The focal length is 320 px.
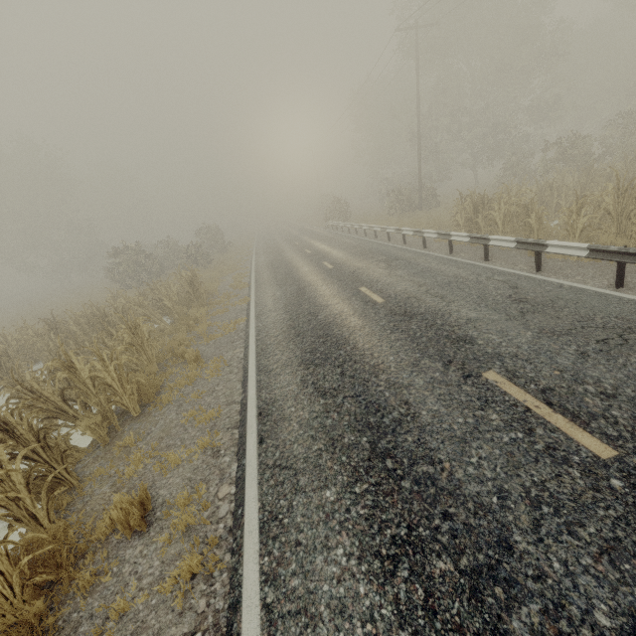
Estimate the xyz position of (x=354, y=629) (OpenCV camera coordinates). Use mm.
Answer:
(276, 2367, 2416)

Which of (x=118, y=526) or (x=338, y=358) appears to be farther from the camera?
(x=338, y=358)

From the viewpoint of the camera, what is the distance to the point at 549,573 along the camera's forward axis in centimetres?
238

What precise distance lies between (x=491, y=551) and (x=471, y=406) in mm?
1805

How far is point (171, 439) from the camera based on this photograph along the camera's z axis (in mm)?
5625

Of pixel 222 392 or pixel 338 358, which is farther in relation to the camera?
pixel 222 392

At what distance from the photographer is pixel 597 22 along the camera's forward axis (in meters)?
29.4

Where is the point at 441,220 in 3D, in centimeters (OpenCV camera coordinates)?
(686, -543, 1764)

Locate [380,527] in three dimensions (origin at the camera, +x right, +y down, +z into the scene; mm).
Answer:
(597, 2012, 3059)

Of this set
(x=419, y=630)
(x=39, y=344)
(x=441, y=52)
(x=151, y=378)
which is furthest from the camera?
(x=441, y=52)

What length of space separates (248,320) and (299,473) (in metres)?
7.08

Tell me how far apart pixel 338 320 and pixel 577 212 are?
6.77 meters

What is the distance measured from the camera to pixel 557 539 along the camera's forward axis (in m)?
2.57

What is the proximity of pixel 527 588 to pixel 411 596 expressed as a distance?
840mm

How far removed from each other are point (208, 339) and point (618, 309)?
32.0ft

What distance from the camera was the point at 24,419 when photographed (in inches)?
186

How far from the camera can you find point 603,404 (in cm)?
366

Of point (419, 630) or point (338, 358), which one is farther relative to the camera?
point (338, 358)

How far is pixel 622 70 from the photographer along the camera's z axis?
2917cm

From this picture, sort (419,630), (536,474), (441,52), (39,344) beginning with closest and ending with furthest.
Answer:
(419,630) < (536,474) < (39,344) < (441,52)

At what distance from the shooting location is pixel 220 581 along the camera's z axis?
10.4 ft
